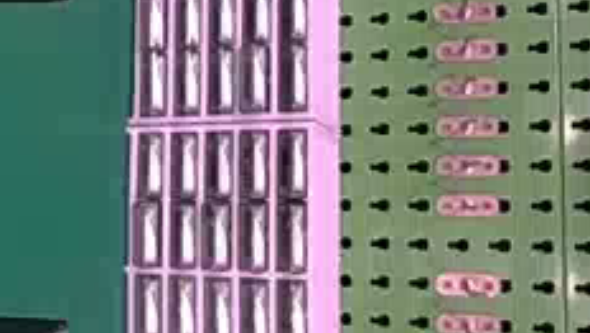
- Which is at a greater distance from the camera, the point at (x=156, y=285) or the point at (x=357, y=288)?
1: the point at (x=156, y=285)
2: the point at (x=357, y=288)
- 2
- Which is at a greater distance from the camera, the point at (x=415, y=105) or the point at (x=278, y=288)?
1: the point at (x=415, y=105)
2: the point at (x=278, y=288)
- 1
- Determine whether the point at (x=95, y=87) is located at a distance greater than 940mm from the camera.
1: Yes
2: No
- 2
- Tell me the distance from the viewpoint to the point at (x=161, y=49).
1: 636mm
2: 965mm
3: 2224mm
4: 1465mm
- 1
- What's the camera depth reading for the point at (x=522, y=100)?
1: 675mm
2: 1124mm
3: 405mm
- 1
